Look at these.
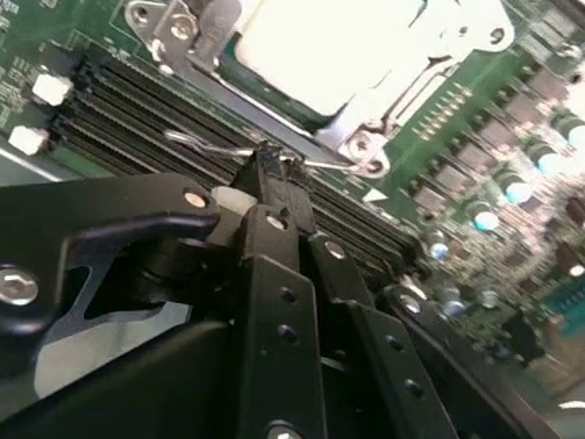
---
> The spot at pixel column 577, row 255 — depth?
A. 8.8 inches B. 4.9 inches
A
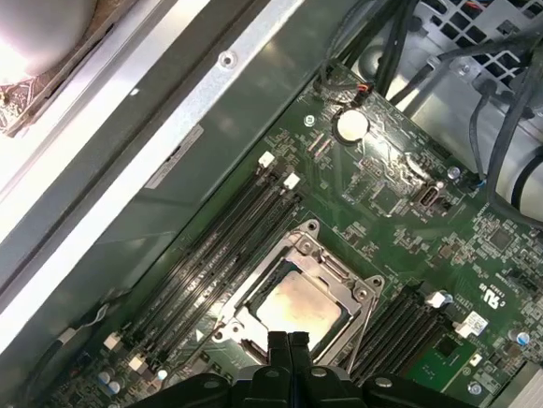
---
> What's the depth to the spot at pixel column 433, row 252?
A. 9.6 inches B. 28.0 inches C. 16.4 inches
A
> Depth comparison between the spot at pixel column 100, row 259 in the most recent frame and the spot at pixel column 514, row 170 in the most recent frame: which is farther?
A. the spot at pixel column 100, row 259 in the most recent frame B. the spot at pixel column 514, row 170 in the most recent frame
B
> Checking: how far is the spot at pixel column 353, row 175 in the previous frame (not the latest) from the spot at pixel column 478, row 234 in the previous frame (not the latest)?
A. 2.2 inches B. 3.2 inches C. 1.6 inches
A
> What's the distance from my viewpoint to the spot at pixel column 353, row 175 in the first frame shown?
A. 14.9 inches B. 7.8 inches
B
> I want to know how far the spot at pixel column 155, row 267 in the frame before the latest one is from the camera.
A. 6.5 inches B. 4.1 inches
B
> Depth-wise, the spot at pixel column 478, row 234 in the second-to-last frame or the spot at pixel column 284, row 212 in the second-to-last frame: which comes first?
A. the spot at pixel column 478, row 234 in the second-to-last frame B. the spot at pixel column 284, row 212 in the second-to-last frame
B
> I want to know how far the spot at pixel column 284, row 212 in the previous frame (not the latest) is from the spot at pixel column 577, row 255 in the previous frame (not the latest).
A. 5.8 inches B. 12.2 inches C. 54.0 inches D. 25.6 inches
A
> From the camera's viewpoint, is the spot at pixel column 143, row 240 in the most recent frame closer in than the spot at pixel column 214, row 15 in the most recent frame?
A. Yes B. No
B
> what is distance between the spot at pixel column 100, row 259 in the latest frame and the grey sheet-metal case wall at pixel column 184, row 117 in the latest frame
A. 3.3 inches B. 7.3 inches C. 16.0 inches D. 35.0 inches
A
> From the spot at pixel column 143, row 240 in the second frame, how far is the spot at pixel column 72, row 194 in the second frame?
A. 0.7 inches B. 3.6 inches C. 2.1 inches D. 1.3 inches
B
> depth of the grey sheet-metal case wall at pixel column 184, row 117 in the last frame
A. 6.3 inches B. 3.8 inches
B
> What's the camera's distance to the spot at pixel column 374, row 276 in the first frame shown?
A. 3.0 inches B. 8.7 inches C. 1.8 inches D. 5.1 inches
B
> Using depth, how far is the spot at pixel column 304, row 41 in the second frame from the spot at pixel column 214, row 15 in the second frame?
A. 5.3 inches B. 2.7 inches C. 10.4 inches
B
